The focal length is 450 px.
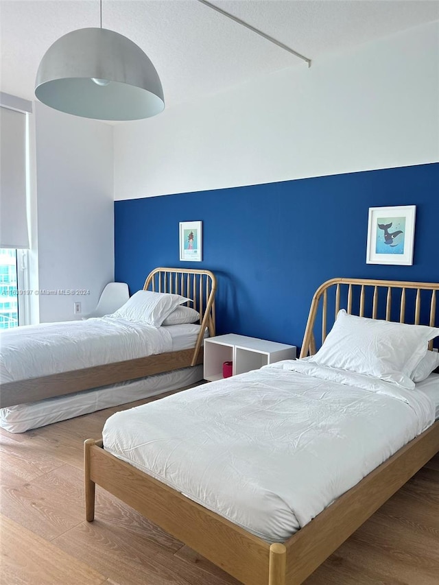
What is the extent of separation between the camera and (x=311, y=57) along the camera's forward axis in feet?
10.8

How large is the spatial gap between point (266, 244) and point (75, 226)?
2.23 m

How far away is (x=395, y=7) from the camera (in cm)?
259

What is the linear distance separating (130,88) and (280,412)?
1.70 m

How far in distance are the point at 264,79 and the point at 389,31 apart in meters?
1.06

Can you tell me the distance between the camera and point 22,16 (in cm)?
274

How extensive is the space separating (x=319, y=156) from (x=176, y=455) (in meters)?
2.51

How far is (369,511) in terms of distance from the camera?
174 centimetres

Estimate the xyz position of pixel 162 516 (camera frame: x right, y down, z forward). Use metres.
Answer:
(-0.21, 0.84, 1.68)

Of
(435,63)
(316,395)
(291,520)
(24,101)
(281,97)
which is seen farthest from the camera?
(24,101)

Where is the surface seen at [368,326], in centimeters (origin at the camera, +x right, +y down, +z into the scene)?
(91, 21, 273)

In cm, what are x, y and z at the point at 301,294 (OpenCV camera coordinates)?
(65, 2, 354)

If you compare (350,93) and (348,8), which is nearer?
(348,8)

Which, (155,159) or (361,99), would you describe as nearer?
(361,99)

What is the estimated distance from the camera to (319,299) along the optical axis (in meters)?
3.35

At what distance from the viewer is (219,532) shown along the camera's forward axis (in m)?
1.47

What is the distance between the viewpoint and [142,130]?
475cm

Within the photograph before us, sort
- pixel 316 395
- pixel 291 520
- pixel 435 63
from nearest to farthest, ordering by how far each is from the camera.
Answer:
pixel 291 520 < pixel 316 395 < pixel 435 63

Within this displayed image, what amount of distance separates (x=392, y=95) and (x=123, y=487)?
112 inches

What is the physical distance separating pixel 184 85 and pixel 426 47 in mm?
1913

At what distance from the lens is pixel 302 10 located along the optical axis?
264 centimetres

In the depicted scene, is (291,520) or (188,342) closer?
(291,520)

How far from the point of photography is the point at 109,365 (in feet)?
11.1
